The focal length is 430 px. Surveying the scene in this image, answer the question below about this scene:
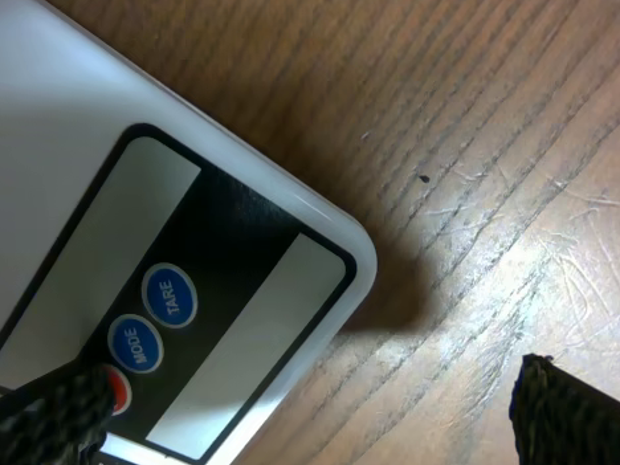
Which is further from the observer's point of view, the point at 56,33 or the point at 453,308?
the point at 453,308

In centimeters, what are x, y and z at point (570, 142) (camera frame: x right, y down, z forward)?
(6.6, -2.3, 10.8)

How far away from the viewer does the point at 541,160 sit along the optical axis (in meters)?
0.109

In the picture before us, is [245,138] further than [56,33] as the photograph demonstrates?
Yes

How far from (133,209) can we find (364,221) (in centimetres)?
5.5

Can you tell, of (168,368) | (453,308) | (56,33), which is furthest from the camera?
(453,308)

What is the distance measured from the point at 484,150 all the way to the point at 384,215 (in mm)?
29

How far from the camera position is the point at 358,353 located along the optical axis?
120 mm

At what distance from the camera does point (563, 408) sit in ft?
0.253

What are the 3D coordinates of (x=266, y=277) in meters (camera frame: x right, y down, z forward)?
(-0.009, 0.010, 0.093)

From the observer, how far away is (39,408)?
7.2 centimetres

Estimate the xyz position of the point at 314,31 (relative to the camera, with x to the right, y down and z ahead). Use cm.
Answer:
(0.1, -4.5, 9.6)

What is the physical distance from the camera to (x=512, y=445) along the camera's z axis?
134 millimetres

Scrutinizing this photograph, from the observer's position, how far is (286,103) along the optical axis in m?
0.100

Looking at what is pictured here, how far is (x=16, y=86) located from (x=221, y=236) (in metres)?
0.044

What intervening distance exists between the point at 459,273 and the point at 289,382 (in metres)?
0.053

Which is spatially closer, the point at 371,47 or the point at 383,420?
the point at 371,47

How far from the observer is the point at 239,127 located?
101mm

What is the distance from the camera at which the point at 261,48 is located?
97 millimetres

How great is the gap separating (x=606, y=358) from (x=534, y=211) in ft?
0.181

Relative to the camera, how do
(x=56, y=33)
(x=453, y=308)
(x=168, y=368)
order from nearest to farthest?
(x=56, y=33)
(x=168, y=368)
(x=453, y=308)

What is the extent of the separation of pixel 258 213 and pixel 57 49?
0.045 meters

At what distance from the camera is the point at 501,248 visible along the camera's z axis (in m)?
0.115
